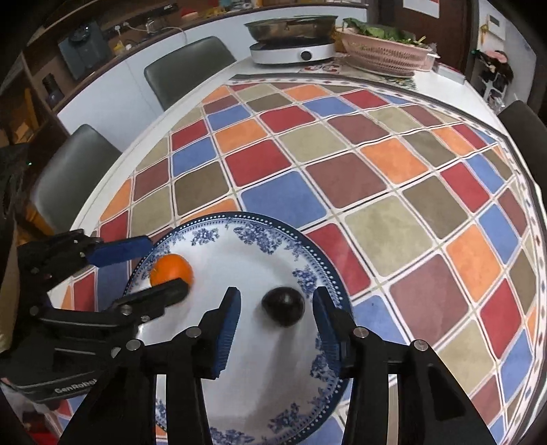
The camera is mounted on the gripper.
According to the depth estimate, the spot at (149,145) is 33.4 centimeters from the camera.
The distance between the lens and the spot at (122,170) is 31.6 centimeters.
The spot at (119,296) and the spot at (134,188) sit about 17.6 centimeters from each other.
